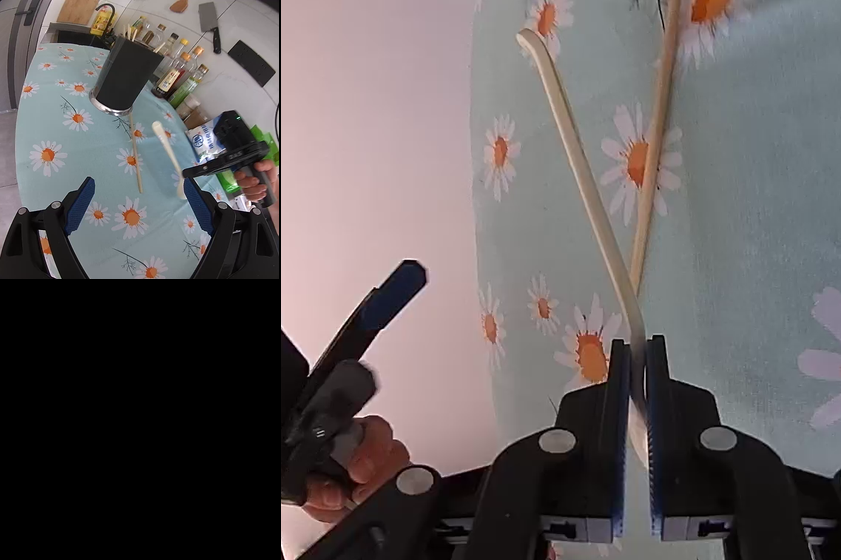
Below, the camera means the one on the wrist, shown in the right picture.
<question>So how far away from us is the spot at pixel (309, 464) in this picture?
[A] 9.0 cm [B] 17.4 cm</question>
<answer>B</answer>
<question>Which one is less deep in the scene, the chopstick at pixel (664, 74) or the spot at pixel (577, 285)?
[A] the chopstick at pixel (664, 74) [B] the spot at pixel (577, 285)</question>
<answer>A</answer>
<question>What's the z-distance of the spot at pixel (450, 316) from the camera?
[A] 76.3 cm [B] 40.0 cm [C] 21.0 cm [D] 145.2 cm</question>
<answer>D</answer>
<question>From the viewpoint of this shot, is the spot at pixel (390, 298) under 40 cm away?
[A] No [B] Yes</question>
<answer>B</answer>
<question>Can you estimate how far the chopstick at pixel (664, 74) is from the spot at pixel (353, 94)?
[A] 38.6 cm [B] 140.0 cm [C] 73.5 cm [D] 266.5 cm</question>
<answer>B</answer>
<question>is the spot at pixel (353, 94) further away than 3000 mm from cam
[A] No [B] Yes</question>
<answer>A</answer>
